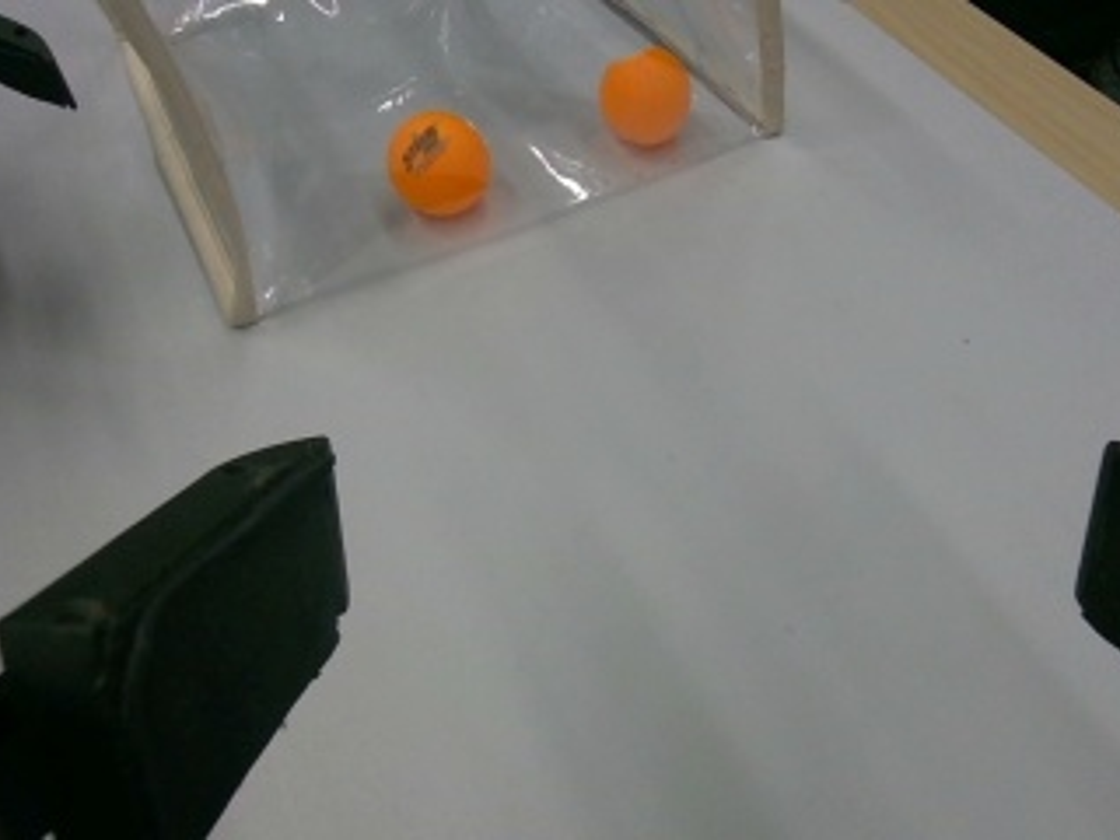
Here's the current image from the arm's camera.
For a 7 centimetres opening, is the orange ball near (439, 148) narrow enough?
yes

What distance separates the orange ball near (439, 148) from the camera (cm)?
28.5 centimetres

